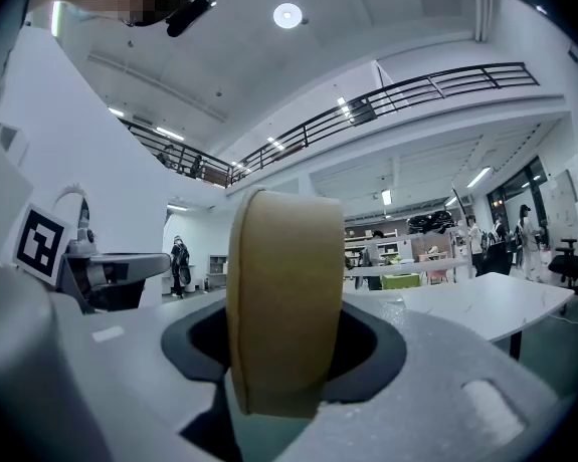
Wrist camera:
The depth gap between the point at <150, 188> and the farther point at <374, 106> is 0.6 metres.
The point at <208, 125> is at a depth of 4.4 metres.
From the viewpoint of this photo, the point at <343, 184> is 3.3 metres away.
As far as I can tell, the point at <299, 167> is 2.4 metres from the camera.
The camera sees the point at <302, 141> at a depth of 2.6 metres.
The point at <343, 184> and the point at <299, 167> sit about 1.4 metres from each other.
